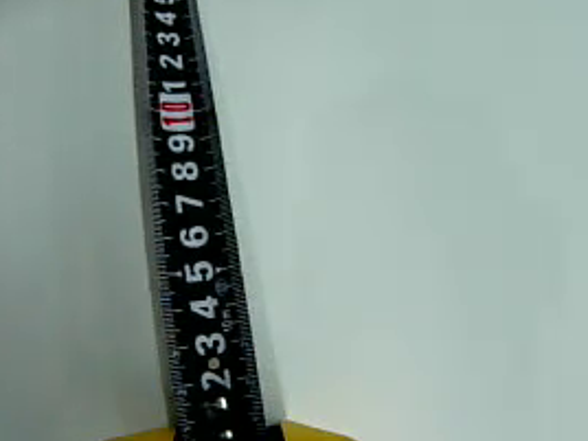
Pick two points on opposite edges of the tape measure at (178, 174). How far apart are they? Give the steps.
Real size ≈ 2.2 cm
Edges: (145, 180), (223, 168)
Size in pixels = √((223 − 145)² + (180 − 168)²) = 79 px
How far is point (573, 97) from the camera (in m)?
0.159
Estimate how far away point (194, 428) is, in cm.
10.2
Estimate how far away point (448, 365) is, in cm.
13.1
